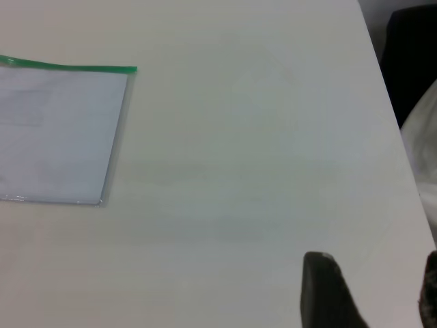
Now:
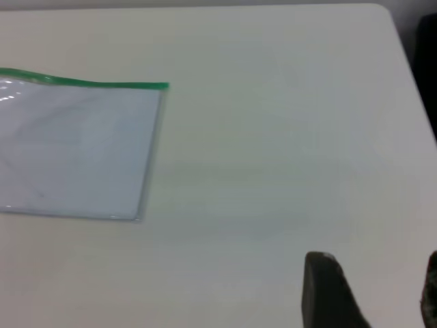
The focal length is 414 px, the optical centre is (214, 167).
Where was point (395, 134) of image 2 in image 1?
[361, 125]
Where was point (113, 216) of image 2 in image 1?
[75, 202]
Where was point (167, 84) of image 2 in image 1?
[135, 68]
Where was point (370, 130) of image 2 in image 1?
[337, 120]
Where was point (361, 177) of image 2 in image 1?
[328, 166]
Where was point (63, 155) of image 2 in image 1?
[24, 138]
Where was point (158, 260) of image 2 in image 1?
[122, 246]
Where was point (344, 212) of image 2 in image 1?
[310, 199]
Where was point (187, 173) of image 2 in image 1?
[154, 159]
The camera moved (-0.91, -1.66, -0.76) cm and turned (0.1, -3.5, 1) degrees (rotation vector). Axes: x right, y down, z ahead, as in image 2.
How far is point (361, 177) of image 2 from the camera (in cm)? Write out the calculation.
Match in image 1: (328, 166)
Lens distortion: small
Corrected for the turn = (328, 166) rotated by (-0.1, 3.5, -1) degrees = (356, 164)
Parallax in y = 164 - 177 = -13 px
Pixels from centre = 164 - 167 = -3 px
Depth = (focal length · move down - pixels from centre · move ahead) / parallax = (414 · (-1.66) - (-3) · (-0.76)) / (-13) = (-687.24 - 2.28) / (-13) = -689.52 / (-13) = 53.0 cm
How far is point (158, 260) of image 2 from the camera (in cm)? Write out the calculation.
Match in image 1: (122, 246)
Lens distortion: small
Corrected for the turn = (122, 246) rotated by (-0.1, 3.5, -1) degrees = (150, 247)
Parallax in y = 247 - 260 = -13 px
Pixels from centre = 247 - 167 = 80 px
Depth = (focal length · move down - pixels from centre · move ahead) / parallax = (414 · (-1.66) - 80 · (-0.76)) / (-13) = (-687.24 - (-60.8)) / (-13) = -626.44 / (-13) = 48.2 cm
